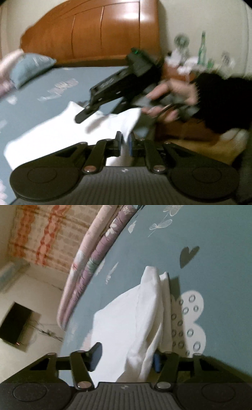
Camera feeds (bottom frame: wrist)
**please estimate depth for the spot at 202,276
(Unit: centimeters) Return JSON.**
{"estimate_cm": 14.1}

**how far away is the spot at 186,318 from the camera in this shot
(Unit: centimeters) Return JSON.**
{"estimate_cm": 14.1}

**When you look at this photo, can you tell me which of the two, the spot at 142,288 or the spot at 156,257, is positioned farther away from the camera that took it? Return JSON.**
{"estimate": "spot at 156,257"}

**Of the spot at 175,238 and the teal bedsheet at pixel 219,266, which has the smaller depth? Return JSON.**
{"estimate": "teal bedsheet at pixel 219,266"}

